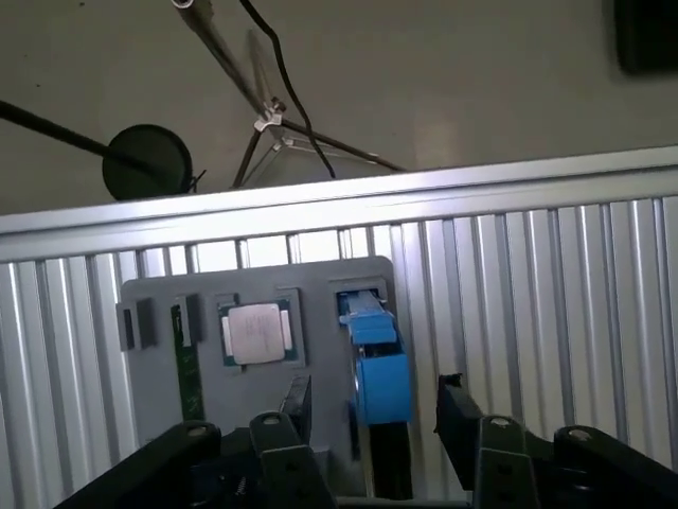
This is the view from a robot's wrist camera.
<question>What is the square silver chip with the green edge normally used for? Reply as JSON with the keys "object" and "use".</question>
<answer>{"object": "square silver chip", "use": "processing instructions in a computer"}</answer>
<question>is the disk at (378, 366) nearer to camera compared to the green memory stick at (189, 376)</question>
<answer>Yes.</answer>
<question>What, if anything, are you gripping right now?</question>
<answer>Nothing appears to be gripped, as the black jaws are open.</answer>
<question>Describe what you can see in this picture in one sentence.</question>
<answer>Open black gripper jaws are above a grey tray holding a green memory stick, a square silver chip and a bright blue part, on a ridged metal surface with stands on the floor beyond it.</answer>
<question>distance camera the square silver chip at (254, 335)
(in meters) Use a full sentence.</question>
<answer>The depth at the square silver chip at (254, 335) is 0.304 m.</answer>
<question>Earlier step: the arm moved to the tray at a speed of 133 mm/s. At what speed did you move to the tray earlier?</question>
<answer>133 mm/s</answer>
